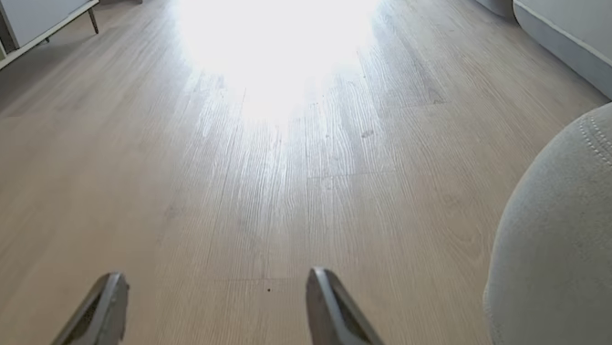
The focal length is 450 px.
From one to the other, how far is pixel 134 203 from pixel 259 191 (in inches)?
11.14

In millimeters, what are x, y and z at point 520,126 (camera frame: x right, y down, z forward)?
(445, -94, 1076)

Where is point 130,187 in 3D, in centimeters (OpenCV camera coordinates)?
(-41.1, 3.3, 100.8)

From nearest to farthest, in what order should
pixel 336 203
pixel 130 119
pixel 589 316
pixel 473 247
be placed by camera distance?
pixel 589 316, pixel 473 247, pixel 336 203, pixel 130 119

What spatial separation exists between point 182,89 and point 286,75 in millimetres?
348

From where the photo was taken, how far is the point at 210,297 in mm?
706

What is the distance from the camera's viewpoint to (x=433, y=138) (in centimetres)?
106.7

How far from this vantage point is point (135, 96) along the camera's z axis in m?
1.50

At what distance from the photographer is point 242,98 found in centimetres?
138.1

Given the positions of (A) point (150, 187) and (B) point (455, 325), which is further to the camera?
(A) point (150, 187)

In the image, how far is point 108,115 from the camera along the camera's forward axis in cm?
139.0

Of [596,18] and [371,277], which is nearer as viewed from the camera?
[371,277]

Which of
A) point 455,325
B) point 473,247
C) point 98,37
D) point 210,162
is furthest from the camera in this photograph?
point 98,37

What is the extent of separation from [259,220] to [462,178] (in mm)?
393

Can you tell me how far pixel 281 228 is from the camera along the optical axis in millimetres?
844

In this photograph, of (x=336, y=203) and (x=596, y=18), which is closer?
(x=336, y=203)

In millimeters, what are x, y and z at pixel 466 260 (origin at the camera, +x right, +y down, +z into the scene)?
(242, 138, 748)

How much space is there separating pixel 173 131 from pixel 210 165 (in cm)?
24.1

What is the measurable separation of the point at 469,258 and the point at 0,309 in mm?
799

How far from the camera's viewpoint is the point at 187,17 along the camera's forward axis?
234.1cm

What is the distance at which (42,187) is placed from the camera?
1.04 metres

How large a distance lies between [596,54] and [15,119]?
1.67 metres

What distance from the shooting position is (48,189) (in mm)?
1035
